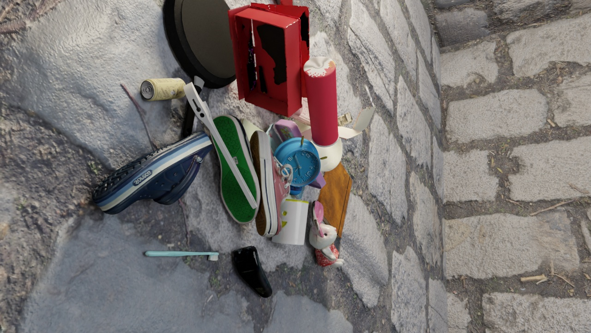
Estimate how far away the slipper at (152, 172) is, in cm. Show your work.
Edges: (92, 200), (212, 146)
Real size across the line of sight ≈ 22.2 cm
Apparent size = √((212 - 92)² + (200 - 146)²) = 132 px
Focal length ≈ 420 px
Depth = focal length × real size / apparent size = 420 × 22.2 / 132 = 70.6 cm
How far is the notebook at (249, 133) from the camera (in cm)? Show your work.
Edges: (254, 124), (287, 195)
Real size across the line of sight ≈ 19.6 cm
Apparent size = √((287 - 254)² + (195 - 124)²) = 78 px
Depth = focal length × real size / apparent size = 420 × 19.6 / 78 = 105.5 cm
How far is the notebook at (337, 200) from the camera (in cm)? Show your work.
Edges: (340, 162), (339, 237)
Real size across the line of sight ≈ 24.3 cm
Apparent size = √((340 - 339)² + (237 - 162)²) = 75 px
Depth = focal length × real size / apparent size = 420 × 24.3 / 75 = 136.1 cm
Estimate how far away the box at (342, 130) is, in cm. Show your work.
Edges: (297, 125), (375, 110)
Real size across the line of sight ≈ 21.0 cm
Apparent size = √((375 - 297)² + (125 - 110)²) = 79 px
Depth = focal length × real size / apparent size = 420 × 21.0 / 79 = 111.6 cm
